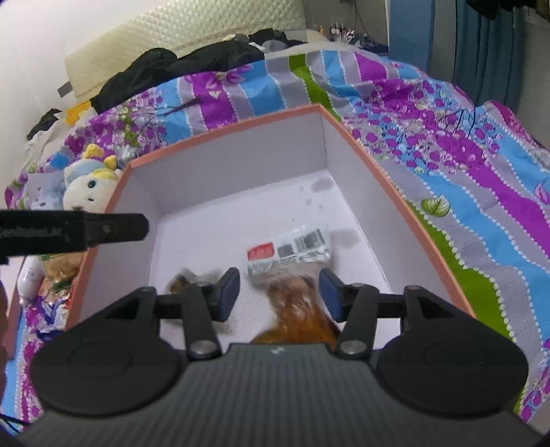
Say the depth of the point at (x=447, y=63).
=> Roughly 145.9 cm from the viewpoint.
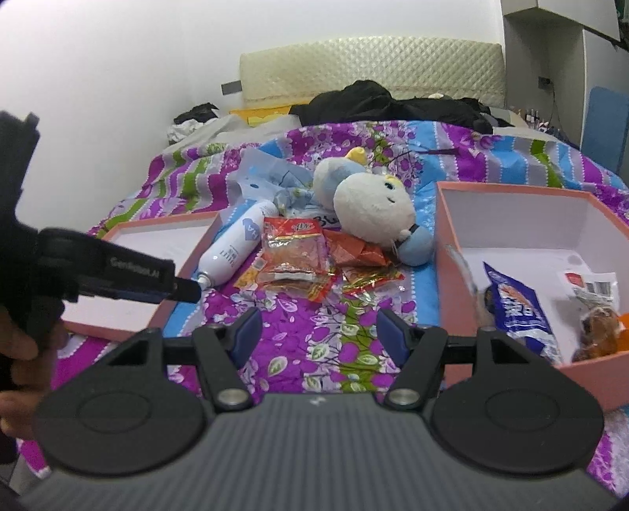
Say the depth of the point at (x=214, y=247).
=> Roughly 45.2 cm from the viewpoint.
